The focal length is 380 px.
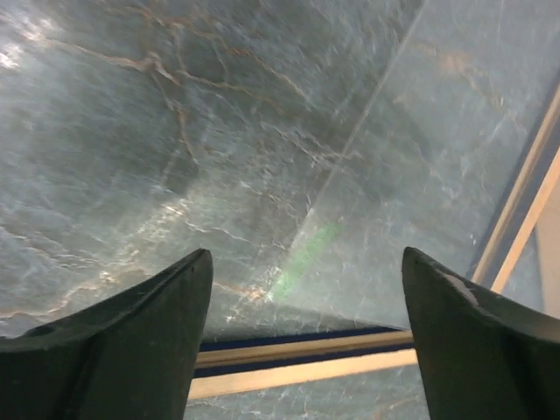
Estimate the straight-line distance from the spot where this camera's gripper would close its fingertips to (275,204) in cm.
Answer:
5.4

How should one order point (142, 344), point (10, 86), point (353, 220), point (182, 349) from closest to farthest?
point (142, 344) < point (182, 349) < point (10, 86) < point (353, 220)

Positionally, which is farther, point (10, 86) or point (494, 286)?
point (494, 286)

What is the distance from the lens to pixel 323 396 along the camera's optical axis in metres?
0.278

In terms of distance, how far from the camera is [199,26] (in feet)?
0.497

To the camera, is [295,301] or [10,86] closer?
[10,86]

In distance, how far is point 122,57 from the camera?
0.483ft

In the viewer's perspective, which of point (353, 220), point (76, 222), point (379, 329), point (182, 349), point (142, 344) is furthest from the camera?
point (379, 329)

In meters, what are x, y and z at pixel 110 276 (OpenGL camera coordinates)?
(-0.078, -0.031, -0.182)

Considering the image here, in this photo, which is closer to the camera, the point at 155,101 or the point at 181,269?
the point at 181,269

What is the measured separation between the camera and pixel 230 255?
19.9 cm

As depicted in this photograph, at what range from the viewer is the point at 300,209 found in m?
0.203

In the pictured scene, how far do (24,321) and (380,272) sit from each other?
0.193 m

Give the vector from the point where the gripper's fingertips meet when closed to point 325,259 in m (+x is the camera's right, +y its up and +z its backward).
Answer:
(0.017, -0.010, -0.074)

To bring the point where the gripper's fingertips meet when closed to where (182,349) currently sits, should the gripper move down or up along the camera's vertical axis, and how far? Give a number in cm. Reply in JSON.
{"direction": "down", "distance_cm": 2.2}

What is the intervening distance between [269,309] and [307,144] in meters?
0.100

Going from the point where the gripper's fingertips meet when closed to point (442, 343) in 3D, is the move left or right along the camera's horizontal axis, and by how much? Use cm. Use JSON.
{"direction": "right", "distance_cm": 3.4}

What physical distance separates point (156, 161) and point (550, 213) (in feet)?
0.947

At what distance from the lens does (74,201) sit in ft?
0.534

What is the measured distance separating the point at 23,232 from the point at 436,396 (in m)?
0.165

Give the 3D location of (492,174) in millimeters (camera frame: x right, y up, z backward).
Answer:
(144, 24, -245)

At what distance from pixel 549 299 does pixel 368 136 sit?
10.98 inches

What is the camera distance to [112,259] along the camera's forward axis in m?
0.178

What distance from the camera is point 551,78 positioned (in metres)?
0.228

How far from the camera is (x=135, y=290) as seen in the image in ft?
0.345

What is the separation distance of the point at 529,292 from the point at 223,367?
283mm

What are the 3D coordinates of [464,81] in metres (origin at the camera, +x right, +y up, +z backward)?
(0.104, 0.073, -0.206)
